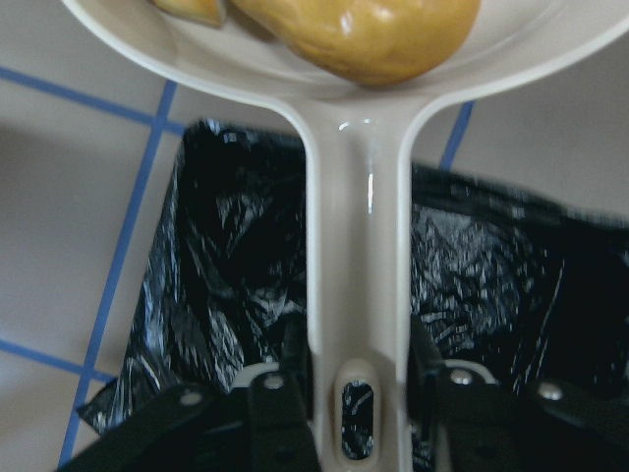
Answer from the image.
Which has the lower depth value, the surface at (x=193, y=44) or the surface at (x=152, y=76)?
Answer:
The surface at (x=193, y=44)
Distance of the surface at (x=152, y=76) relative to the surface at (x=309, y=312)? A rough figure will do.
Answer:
About 318 millimetres
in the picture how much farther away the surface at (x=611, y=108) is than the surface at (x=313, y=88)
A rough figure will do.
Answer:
About 215 millimetres
